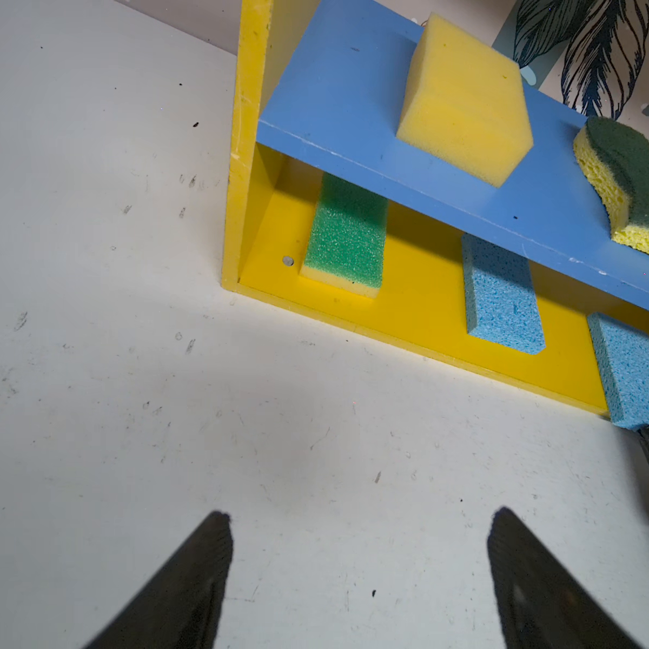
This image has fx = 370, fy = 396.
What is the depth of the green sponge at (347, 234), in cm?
32.0
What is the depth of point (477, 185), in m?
0.215
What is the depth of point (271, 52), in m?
0.162
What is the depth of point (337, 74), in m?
0.220
